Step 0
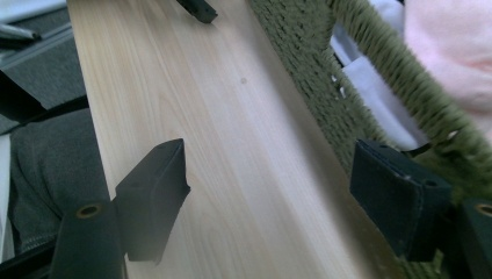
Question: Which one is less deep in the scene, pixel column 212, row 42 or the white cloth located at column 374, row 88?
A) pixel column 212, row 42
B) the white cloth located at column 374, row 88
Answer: B

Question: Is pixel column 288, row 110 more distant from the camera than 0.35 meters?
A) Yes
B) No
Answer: B

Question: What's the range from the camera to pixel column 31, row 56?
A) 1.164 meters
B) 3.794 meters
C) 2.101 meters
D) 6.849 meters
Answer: A

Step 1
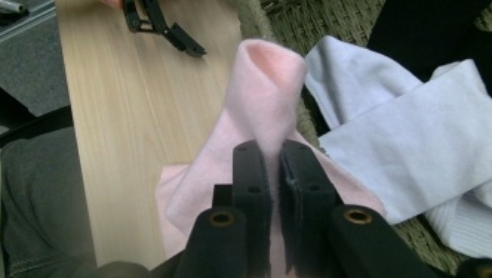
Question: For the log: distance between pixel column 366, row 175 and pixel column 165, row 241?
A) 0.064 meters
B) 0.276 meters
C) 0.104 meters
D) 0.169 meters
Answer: D

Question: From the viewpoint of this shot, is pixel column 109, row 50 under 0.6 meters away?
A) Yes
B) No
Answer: A

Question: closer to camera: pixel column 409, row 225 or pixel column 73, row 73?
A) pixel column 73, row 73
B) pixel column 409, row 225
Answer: B

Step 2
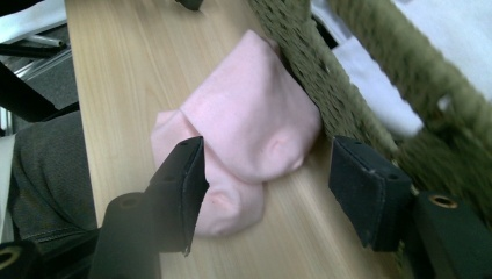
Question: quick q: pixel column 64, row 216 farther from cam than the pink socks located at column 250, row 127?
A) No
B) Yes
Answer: B

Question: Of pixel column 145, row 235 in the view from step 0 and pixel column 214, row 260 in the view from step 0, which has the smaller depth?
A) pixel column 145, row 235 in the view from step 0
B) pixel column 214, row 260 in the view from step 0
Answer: A

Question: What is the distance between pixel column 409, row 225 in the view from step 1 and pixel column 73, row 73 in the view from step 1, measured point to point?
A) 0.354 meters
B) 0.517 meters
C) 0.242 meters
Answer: A

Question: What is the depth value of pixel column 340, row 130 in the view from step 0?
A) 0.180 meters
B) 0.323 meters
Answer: A

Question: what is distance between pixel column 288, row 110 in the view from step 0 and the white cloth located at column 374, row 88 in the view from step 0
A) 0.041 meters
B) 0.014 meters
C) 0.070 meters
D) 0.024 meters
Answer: C

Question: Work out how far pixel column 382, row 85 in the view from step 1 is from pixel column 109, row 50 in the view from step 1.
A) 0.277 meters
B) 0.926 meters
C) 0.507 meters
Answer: A

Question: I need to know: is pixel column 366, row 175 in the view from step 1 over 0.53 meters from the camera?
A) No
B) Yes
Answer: A

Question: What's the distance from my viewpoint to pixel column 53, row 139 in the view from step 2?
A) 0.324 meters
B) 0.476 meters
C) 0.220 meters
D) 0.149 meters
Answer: A

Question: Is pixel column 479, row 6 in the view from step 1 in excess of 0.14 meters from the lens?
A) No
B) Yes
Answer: B

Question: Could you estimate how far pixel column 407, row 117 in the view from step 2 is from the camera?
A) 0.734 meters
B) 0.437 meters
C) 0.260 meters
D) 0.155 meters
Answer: D

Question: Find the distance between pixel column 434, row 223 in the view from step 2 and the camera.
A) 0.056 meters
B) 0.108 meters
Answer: A

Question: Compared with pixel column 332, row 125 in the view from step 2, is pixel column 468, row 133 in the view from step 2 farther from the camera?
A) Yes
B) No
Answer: B

